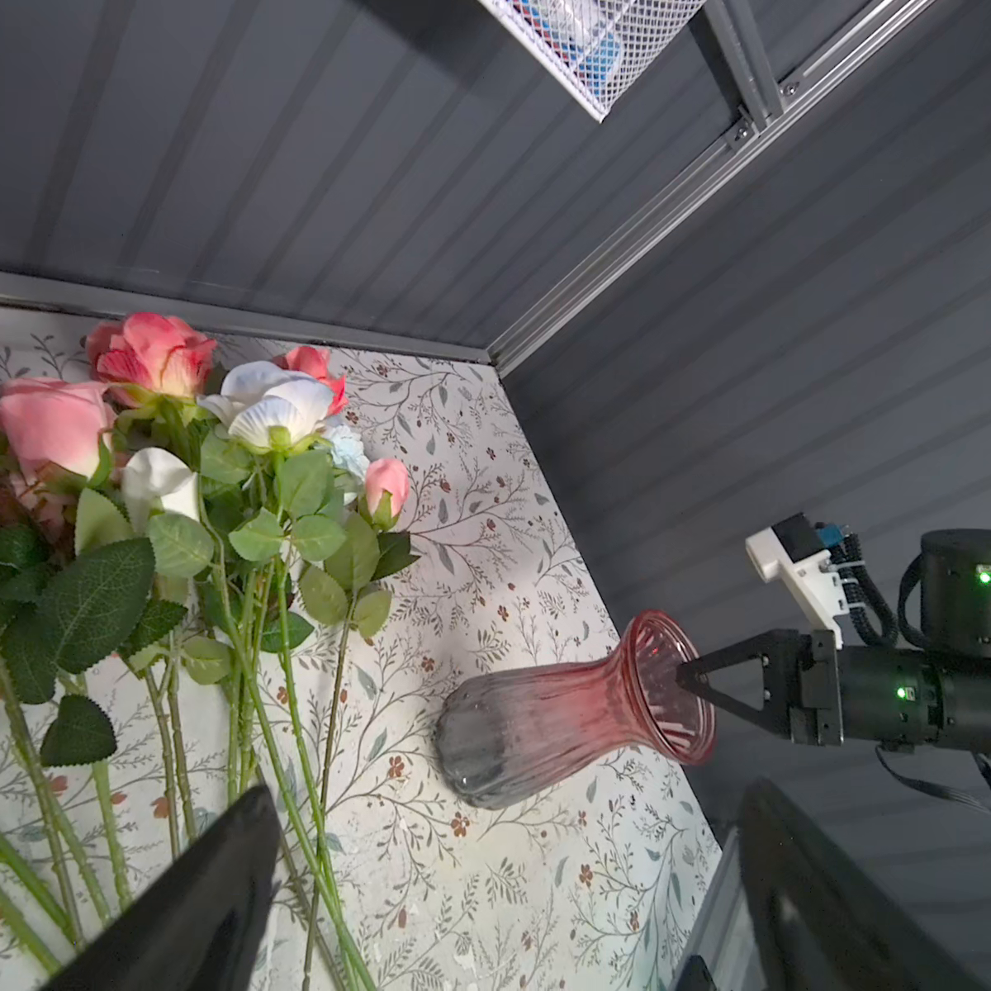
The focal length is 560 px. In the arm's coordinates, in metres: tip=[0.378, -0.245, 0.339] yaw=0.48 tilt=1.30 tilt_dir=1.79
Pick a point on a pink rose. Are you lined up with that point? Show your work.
Pink rose: pixel (152, 353)
Where the gripper would land if lowered vertically: (42, 959)
Offset right in the picture ≈ -0.092 m, after correcting for the viewing angle (in raw pixels, the point is right of the landing spot)
Offset up in the picture ≈ 0.279 m
Picture right, in the arm's axes = (cos(yaw), sin(yaw)) = (cos(0.48), sin(0.48)) = (0.887, 0.462)
Picture up, in the arm's axes = (-sin(yaw), cos(yaw)) = (-0.462, 0.887)
Move = offset right × picture right + offset up × picture up = -0.092 × (0.887, 0.462) + 0.279 × (-0.462, 0.887) = (-0.211, 0.205) m
New position = tip + move = (0.378, -0.245) + (-0.211, 0.205) = (0.167, -0.040) m
Distance to move = √((-0.211)² + 0.205²) = 0.294 m
Lined up (within 0.02 m)? 0.294 ≥ 0.02, so no
